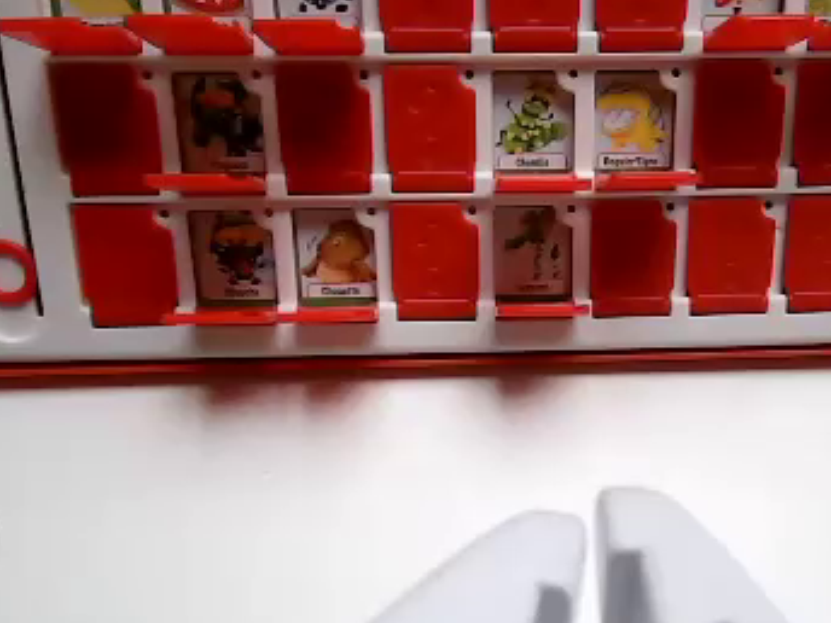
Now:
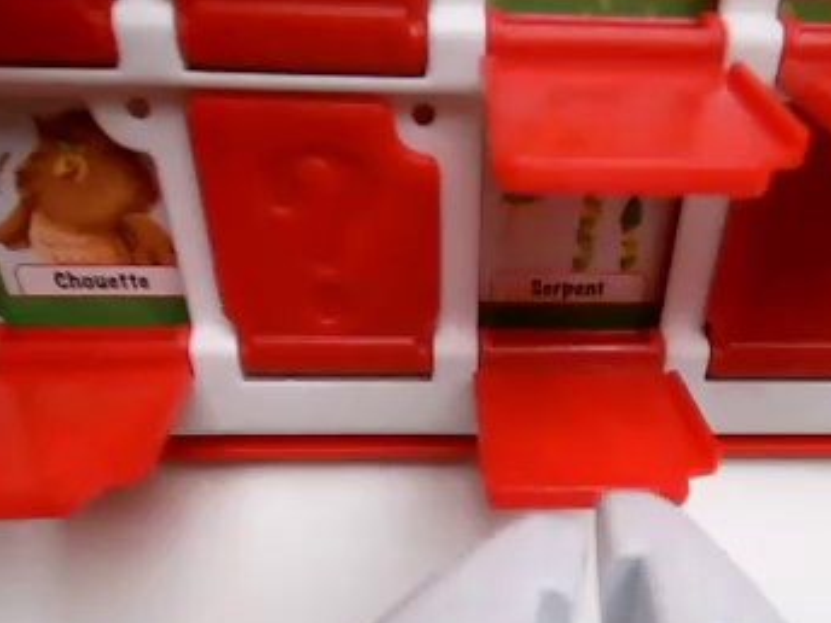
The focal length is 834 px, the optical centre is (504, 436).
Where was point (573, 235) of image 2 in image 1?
[533, 263]
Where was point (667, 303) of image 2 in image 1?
[573, 286]
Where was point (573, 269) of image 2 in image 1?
[534, 278]
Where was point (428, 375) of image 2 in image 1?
[474, 318]
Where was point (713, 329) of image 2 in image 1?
[593, 294]
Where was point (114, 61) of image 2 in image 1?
[369, 191]
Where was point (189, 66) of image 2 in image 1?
[393, 191]
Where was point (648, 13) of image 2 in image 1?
[549, 173]
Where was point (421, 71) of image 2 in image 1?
[471, 190]
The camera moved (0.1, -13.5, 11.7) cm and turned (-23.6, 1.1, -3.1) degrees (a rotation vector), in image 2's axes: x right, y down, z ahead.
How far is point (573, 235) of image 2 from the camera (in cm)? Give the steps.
In image 1: (533, 263)
Lens distortion: small
With the camera's turn undone = (533, 263) rotated by (23.6, -1.1, 3.1) degrees = (543, -152)
Shift in y = -152 - 235 = -387 px
Pixels from centre = -152 - 436 = -588 px
Depth = (focal length · move down - pixels from centre · move ahead) / shift = (834 · (-13.5) - (-588) · 11.7) / (-387) = (-11259 - (-6879.6)) / (-387) = -4379.4 / (-387) = 11.3 cm
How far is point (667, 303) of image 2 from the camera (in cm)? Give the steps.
In image 1: (573, 286)
Lens distortion: small
With the camera's turn undone = (573, 286) rotated by (23.6, -1.1, 3.1) degrees = (588, -117)
Shift in y = -117 - 303 = -420 px
Pixels from centre = -117 - 436 = -553 px
Depth = (focal length · move down - pixels from centre · move ahead) / shift = (834 · (-13.5) - (-553) · 11.7) / (-420) = (-11259 - (-6470.1)) / (-420) = -4788.9 / (-420) = 11.4 cm
